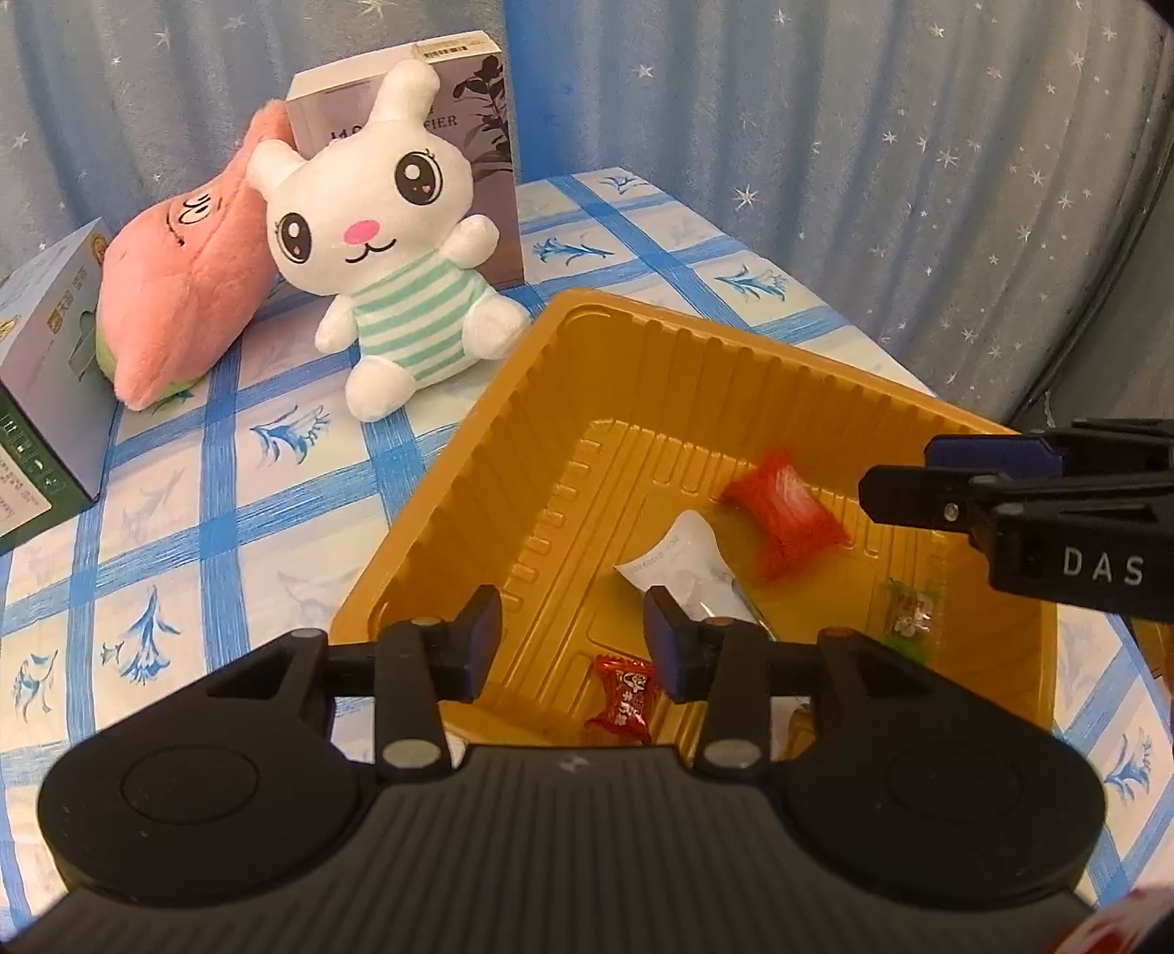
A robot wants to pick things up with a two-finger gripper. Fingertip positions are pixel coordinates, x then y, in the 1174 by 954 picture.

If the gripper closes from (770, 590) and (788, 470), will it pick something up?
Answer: No

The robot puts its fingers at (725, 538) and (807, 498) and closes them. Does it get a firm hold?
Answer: Yes

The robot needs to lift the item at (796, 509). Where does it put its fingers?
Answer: [[707, 493], [863, 558]]

